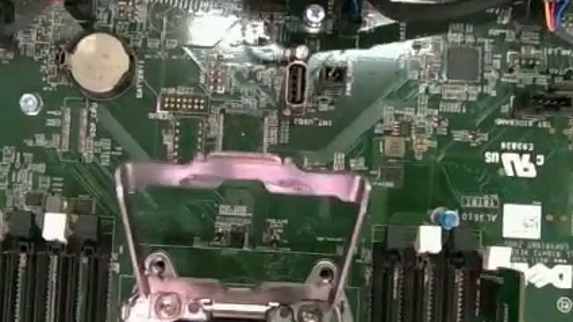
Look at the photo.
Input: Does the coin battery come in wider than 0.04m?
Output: no
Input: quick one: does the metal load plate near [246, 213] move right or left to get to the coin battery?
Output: left
